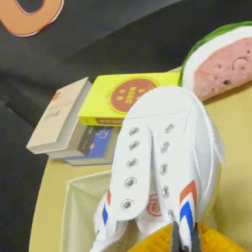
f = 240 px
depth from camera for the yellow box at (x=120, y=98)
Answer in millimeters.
632 mm.
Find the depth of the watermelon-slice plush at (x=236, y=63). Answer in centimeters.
46.9 cm.
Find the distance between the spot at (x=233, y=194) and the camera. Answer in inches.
14.9 in.
